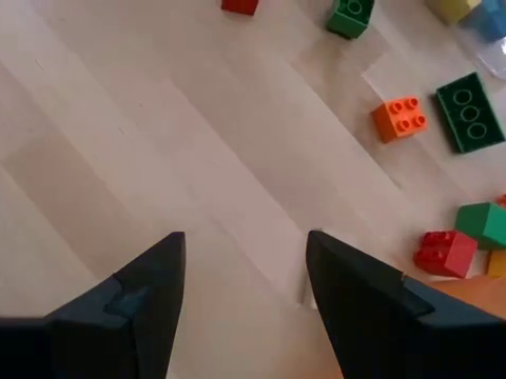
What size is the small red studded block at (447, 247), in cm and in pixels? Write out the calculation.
Real span ≈ 3.7 cm
Edges: (437, 273), (454, 230)
Span in the image = √((454 − 437)² + (273 − 230)²) = 46 px
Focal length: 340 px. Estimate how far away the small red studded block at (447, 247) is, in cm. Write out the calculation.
Depth = focal length × real span ÷ span in the image = 340 × 3.7 ÷ 46 = 27.3 cm
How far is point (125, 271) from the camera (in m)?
0.074
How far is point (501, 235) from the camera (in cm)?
27.1
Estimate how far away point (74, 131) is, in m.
0.263
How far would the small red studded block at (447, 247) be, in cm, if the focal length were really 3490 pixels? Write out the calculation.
Depth = focal length × real span ÷ span in the image = 3490 × 3.7 ÷ 46 = 280.7 cm
